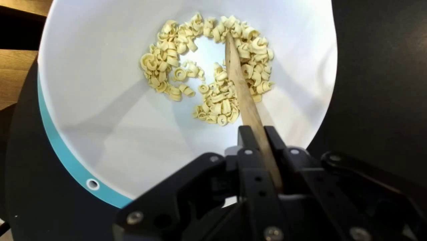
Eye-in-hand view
Depth estimate for the point at (21, 222), please. (Unit: mm) Estimated at 468mm.
Depth estimate for the point at (125, 131), please. (Unit: mm) Estimated at 314mm.
Depth estimate for the point at (64, 64), please. (Unit: mm) Estimated at 248mm.
Depth estimate for the point at (41, 220), please. (Unit: mm) Estimated at 465mm.
Depth estimate for the point at (190, 27), please. (Unit: mm) Estimated at 338mm.
Depth estimate for the point at (125, 175), please. (Unit: mm) Estimated at 275mm.
How far off is the point at (293, 176) from whoever took this picture? (Unit: mm) Roughly 110mm from the viewpoint.
Please estimate how far the point at (125, 175) lies from the point at (41, 220). (Unit: mm) Around 323mm, point to point.
